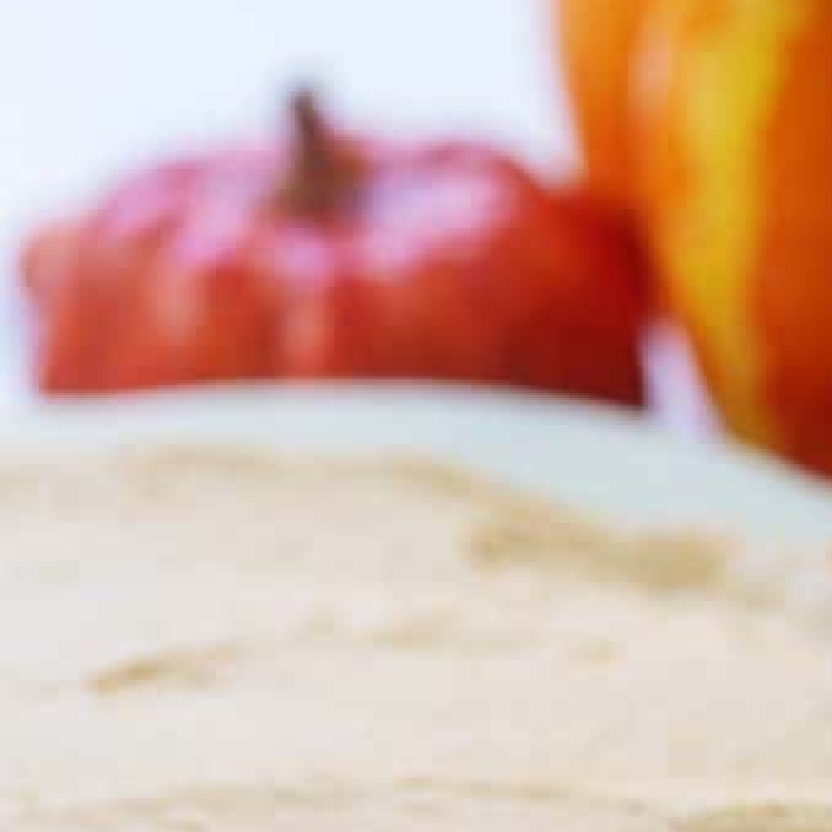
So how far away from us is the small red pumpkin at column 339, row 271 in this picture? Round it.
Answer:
32 inches.
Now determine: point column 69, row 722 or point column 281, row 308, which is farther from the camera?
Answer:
Point column 281, row 308.
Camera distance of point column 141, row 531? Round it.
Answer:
28 inches.
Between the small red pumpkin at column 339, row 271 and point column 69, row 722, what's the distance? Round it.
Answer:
7 inches.
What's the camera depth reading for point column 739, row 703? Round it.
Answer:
26 inches.
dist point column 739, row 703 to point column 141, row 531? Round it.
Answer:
4 inches.
